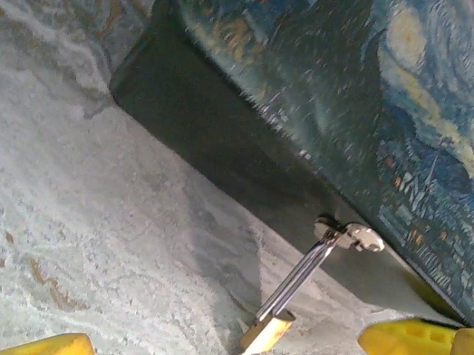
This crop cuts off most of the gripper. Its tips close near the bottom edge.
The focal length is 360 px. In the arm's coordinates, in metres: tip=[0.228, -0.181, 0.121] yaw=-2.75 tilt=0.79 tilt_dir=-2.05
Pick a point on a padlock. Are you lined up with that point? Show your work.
Padlock: pixel (266, 332)
Going straight down, the gripper lands at: (139, 292)
Error right in the picture ~ 0.068 m
Error up in the picture ~ -0.028 m
Picture right, in the arm's axes = (cos(yaw), sin(yaw)) = (cos(-2.75), sin(-2.75)) = (-0.924, -0.382)
Picture up, in the arm's axes = (-sin(yaw), cos(yaw)) = (0.382, -0.924)
Move = error right * picture right + error up * picture up = 0.068 * (-0.924, -0.382) + (-0.028) * (0.382, -0.924) = (-0.074, 0.000) m
New position = tip + move = (0.228, -0.181) + (-0.074, 0.000) = (0.154, -0.181) m
Length of the move = sqrt((-0.074)**2 + 0.000**2) = 0.074 m
Lined up (within 0.02 m)? 0.074 >= 0.02, so no
